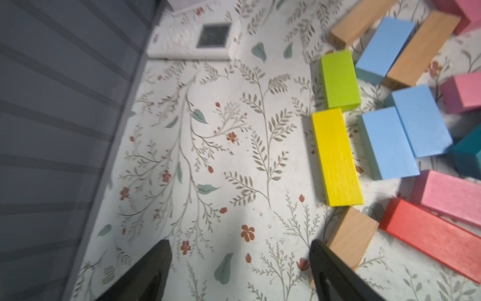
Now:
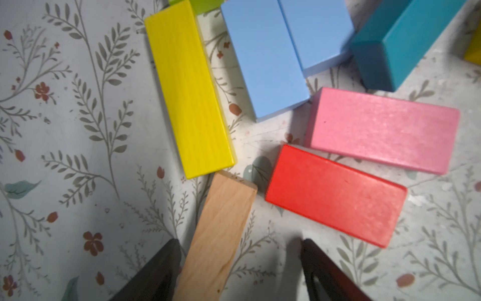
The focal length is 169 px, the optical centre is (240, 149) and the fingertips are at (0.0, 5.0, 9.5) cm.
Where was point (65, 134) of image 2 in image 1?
[241, 162]
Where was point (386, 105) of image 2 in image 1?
[478, 189]
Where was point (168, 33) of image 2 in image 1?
[326, 123]
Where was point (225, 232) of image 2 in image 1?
[354, 245]
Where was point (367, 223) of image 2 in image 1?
[465, 263]
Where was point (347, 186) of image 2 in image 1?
[449, 235]
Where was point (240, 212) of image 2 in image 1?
[367, 234]
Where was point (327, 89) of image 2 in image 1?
[433, 171]
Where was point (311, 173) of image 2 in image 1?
[421, 221]
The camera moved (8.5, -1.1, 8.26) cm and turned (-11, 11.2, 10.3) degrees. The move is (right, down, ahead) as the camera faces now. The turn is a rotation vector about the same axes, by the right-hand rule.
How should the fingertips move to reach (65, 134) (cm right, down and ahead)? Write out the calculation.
In image 1: (241, 162)
Lens distortion: small
With the camera's turn undone = (241, 162) rotated by (11, -11.2, -10.3) degrees = (207, 132)
Parallax in x = 207 − 65 = 142 px
Pixels from centre = 207 − 240 = -33 px
Depth = (focal length × move right − pixels from centre × move ahead) ÷ parallax = (169 × 8.5 − (-33) × 8.26) ÷ 142 = (1436.5 − (-272.58)) ÷ 142 = 1709.08 ÷ 142 = 12.0 cm
Right of the camera = (x − centre x) × depth ÷ focal length = (65 − 240) × 12.0 ÷ 169 = -12.4 cm
Down from the camera = (y − centre y) × depth ÷ focal length = (134 − 149) × 12.0 ÷ 169 = -1.1 cm
From the fingertips = (right, down, depth) − fingertips = (-12.4, -1.1, 12.0) − (0.0, 5.0, 9.5) = (-12.4, -6.1, 2.5) cm
Between the fingers? no
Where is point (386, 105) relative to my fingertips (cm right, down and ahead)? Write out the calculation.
In image 1: (478, 189)
Lens distortion: small, but non-square pixels can throw off triangulation
Depth by eye ≈ 8.0 cm
Right of the camera = (x − centre x) × depth ÷ focal length = (386 − 240) × 8.0 ÷ 169 = 6.9 cm
Down from the camera = (y − centre y) × depth ÷ focal length = (105 − 149) × 8.0 ÷ 169 = -2.1 cm
From the fingertips = (right, down, depth) − fingertips = (6.9, -2.1, 8.0) − (0.0, 5.0, 9.5) = (6.9, -7.1, -1.5) cm
Between the fingers? no
